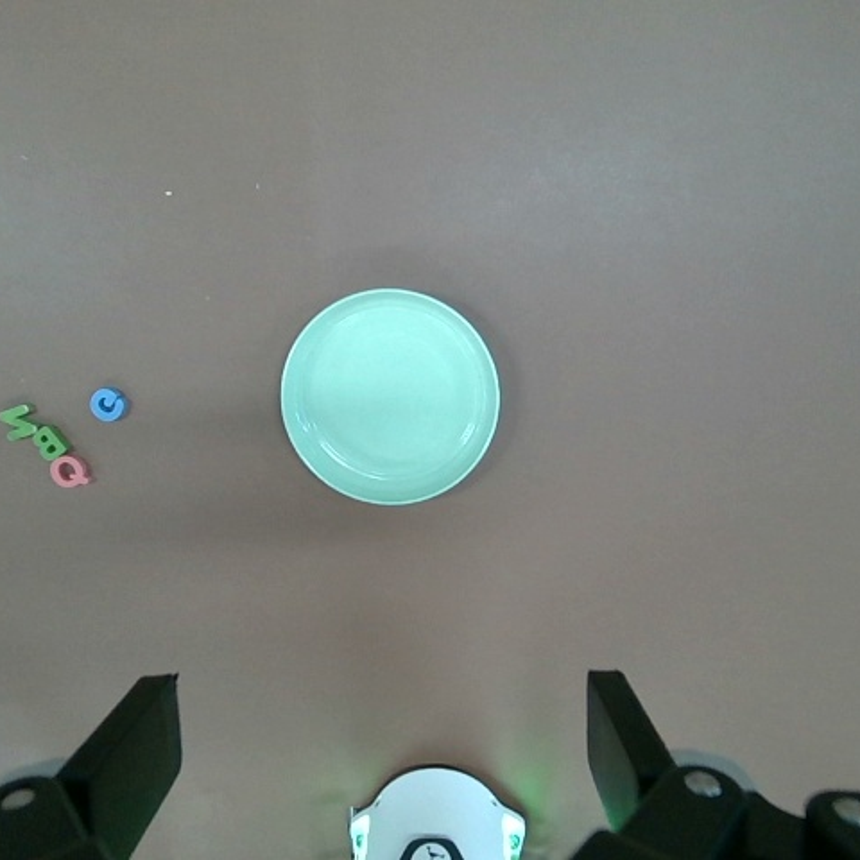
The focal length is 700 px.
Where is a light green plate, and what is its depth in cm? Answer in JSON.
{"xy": [391, 389], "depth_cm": 64.9}
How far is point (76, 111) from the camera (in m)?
0.611
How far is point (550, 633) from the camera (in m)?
0.699
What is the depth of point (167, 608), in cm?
71.0
